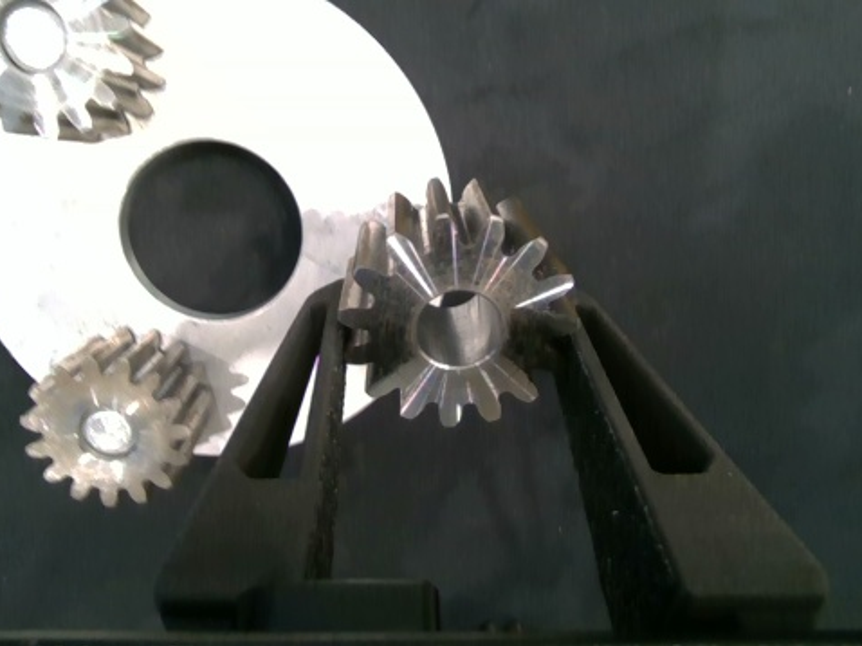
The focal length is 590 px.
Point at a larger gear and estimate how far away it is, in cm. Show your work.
Pixel: (439, 296)
Edge pixels: (414, 417), (485, 200)
Span in pixels = sqrt((485 - 414)**2 + (417 - 200)**2) = 228 px
Physical span ~ 4.2 cm
Depth = focal length * physical span / span in pixels = 590 * 4.2 / 228 = 10.9 cm
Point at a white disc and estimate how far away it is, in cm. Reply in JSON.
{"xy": [289, 89], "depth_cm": 14.8}
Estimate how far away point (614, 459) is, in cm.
8.1
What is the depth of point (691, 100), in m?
0.168
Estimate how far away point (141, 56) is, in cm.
13.1
